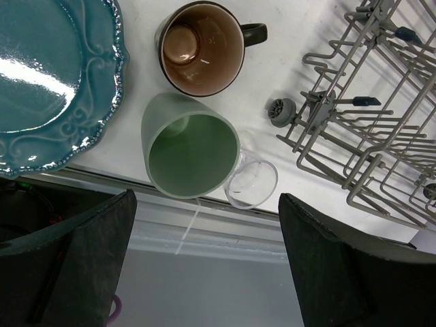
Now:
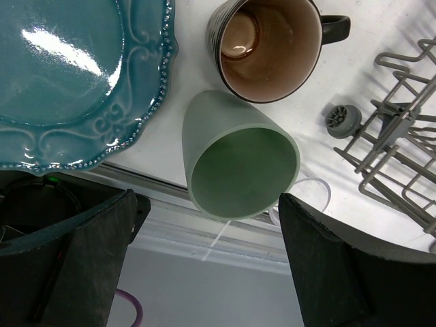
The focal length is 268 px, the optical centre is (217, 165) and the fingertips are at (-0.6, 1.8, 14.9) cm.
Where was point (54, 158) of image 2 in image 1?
[25, 161]
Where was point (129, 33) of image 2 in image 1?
[85, 47]
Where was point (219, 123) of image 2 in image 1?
[168, 115]
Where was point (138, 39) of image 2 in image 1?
[94, 51]
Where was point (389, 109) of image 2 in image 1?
[313, 97]
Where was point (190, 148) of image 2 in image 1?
[145, 138]
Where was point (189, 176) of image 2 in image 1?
[147, 164]
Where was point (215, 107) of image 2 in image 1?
[165, 103]
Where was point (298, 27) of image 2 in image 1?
[226, 33]
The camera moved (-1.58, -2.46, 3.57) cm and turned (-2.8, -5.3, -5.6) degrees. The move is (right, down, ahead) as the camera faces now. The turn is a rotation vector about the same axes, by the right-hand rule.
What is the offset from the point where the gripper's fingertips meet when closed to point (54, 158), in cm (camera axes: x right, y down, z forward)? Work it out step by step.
Same point in image 1: (25, 161)
Lens distortion: small
Without the rotation = (25, 161) rotated by (2.8, 5.3, 5.6) degrees = (61, 132)
Shift in y = 132 - 158 = -26 px
Pixels from centre = 132 - 165 = -33 px
Depth = (focal length * move down - pixels from centre * move ahead) / shift = (268 * (-2.46) - (-33) * 3.57) / (-26) = (-659.28 - (-117.81)) / (-26) = -541.47 / (-26) = 20.8 cm
Right of the camera ~ -12.8 cm
Down from the camera ~ -0.5 cm
Offset = (right, down, depth) - fingertips = (-12.8, -0.5, 20.8) - (-0.6, 1.8, 14.9) = (-12.2, -2.3, 5.9) cm
Between the fingers? no
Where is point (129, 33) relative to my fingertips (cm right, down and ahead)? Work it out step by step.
Same point in image 1: (85, 47)
Lens distortion: small
Without the rotation = (85, 47) rotated by (2.8, 5.3, 5.6) degrees = (124, 25)
Shift in y = 25 - 33 = -8 px, too small to triangulate
Depth by eye ~ 18.6 cm
Right of the camera ~ -6.2 cm
Down from the camera ~ -9.3 cm
Offset = (right, down, depth) - fingertips = (-6.2, -9.3, 18.6) - (-0.6, 1.8, 14.9) = (-5.6, -11.1, 3.7) cm
Between the fingers? no
